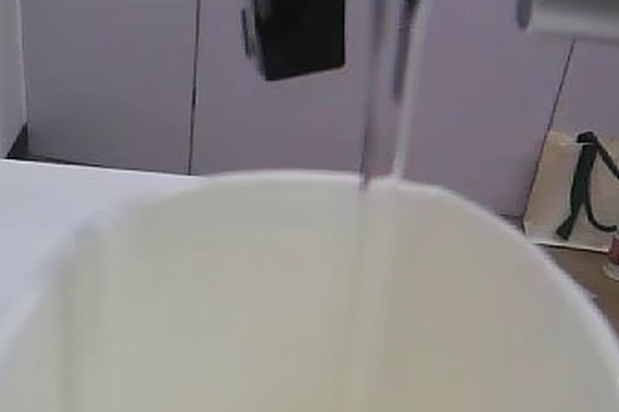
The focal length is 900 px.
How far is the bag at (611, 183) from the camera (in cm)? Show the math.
Actual span ~ 26.8 cm
Edges: (602, 252), (618, 139)
Span in pixels = sqrt((618 - 602)**2 + (252 - 139)**2) = 114 px
Distance from the camera = focal length * actual span / span in pixels = 900 * 26.8 / 114 = 211.6 cm
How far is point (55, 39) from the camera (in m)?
1.845
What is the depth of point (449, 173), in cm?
215.1
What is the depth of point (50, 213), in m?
0.429
